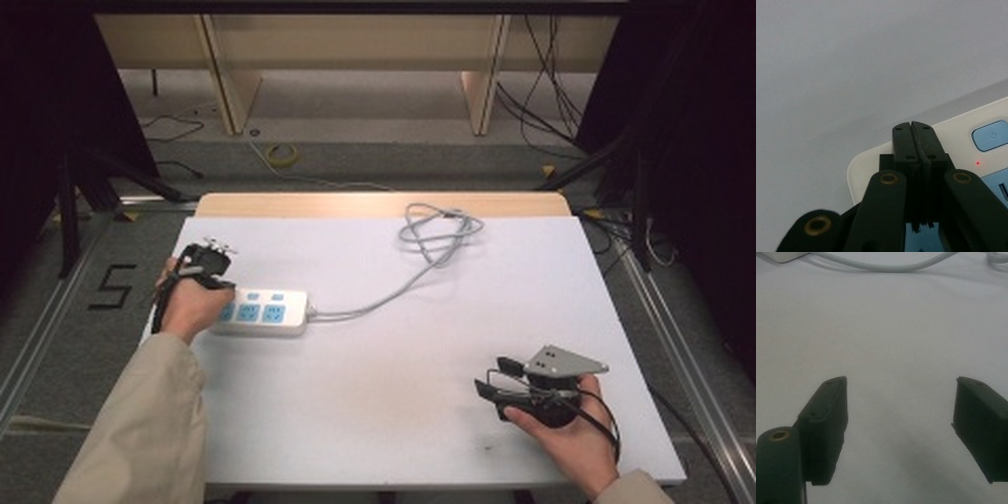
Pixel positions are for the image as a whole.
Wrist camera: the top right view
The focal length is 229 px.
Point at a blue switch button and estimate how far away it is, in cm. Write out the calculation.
Position in the image: (992, 135)
Edge pixels: (988, 123), (997, 147)
Apparent size = sqrt((997 - 988)^2 + (147 - 123)^2) = 26 px
Real size: about 1.2 cm
Distance from the camera = focal length * real size / apparent size = 229 * 1.2 / 26 = 10.6 cm
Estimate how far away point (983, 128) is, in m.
0.11
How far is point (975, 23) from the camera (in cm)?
15.8
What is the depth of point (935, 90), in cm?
15.0
